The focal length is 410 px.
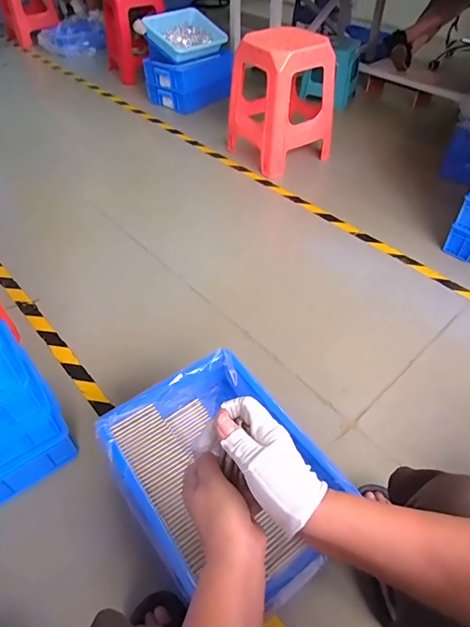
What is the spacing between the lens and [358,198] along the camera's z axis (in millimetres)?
1882

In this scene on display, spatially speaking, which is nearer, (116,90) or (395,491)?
(395,491)

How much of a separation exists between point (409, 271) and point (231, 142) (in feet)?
3.249

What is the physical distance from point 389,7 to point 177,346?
7.497ft

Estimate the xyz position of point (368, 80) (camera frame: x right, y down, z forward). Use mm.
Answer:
(701, -1227, 2148)

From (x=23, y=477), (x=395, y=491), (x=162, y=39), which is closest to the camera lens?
(x=395, y=491)

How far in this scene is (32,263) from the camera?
136.8 cm

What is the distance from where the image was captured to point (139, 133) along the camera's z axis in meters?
1.995

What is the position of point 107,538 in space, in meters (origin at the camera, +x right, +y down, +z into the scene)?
(-0.263, 0.464, 0.841)

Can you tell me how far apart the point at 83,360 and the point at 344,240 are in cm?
90.8

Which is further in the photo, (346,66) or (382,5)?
(382,5)

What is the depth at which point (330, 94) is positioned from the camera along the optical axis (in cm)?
159.1

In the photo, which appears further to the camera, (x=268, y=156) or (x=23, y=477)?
(x=268, y=156)

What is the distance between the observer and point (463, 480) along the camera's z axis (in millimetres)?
444

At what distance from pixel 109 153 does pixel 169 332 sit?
4.102 ft

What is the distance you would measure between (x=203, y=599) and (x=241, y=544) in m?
0.051

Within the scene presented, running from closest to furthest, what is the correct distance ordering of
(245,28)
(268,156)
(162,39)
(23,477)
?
(23,477)
(268,156)
(162,39)
(245,28)

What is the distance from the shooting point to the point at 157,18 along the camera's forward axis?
1947 millimetres

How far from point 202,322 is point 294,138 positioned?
97.0 cm

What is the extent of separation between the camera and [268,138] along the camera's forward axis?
1616mm

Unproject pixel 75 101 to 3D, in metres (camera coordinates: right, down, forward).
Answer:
(-0.844, -1.122, 2.164)

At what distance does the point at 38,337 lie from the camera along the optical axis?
1155mm

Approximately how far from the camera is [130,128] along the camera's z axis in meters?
2.015
